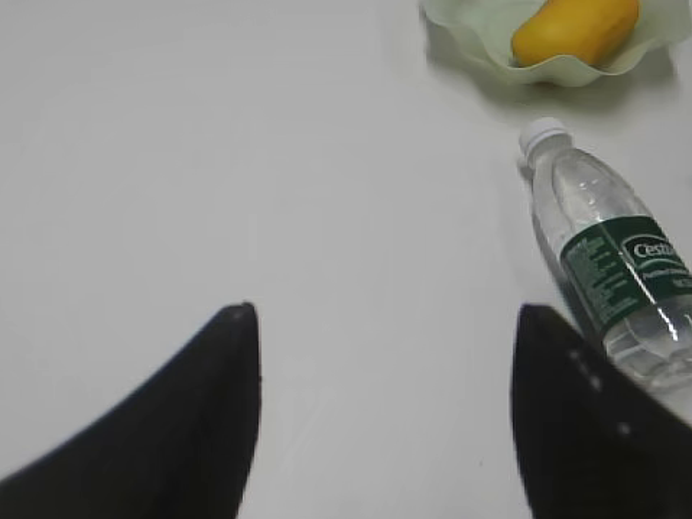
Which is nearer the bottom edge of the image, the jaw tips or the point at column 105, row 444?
The point at column 105, row 444 is nearer the bottom of the image than the jaw tips.
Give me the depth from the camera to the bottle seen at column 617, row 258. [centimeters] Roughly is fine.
37 centimetres.
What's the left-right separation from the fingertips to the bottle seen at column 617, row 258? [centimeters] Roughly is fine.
About 13 centimetres to the right, I think.
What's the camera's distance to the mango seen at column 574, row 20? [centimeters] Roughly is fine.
That's 52 centimetres.
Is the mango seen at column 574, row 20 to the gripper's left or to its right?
Right!
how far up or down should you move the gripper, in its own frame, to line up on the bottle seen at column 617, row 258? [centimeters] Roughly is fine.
Go 10 centimetres down.
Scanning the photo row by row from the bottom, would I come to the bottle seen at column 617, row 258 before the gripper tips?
No.
